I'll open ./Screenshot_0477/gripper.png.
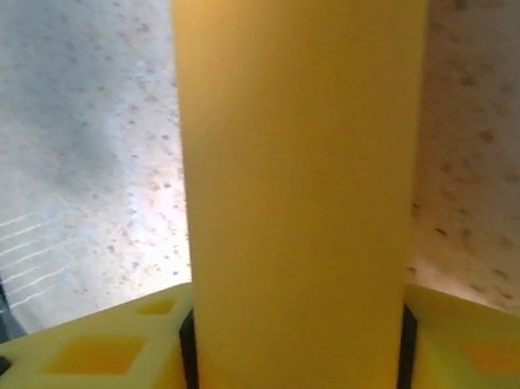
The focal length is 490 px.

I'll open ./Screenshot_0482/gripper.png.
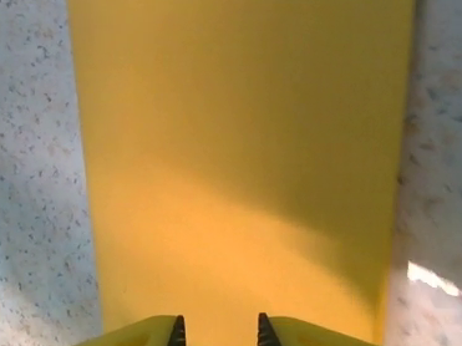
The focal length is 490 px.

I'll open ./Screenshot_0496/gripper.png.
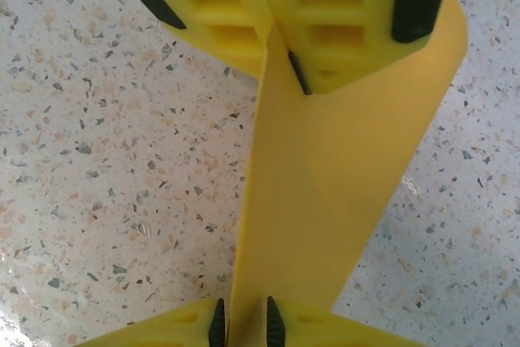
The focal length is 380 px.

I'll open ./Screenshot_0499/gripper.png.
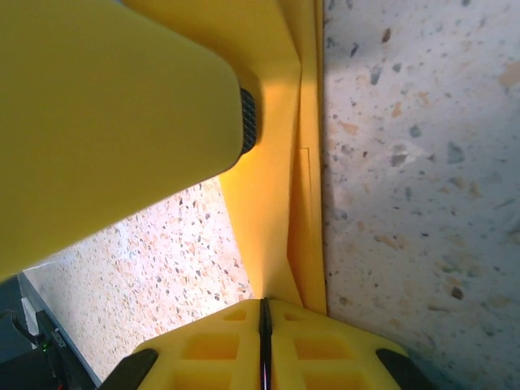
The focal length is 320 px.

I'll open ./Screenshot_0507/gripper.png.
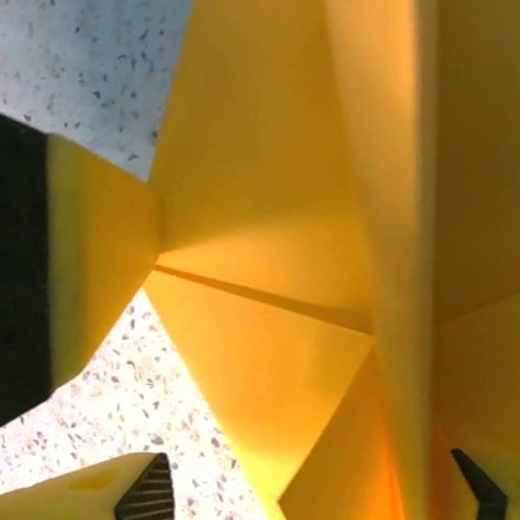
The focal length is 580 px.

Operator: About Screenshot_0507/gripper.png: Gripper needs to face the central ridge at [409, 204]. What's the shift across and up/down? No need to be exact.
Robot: 17 mm right and 38 mm up, then it's aligned.
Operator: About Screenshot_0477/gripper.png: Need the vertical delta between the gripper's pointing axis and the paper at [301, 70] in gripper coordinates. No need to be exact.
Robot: The paper at [301, 70] is 53 mm up.
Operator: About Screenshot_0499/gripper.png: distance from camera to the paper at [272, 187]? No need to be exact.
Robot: About 81 mm from the camera.
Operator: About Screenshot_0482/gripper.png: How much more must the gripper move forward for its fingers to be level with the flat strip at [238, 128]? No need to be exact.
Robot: 39 mm forward.
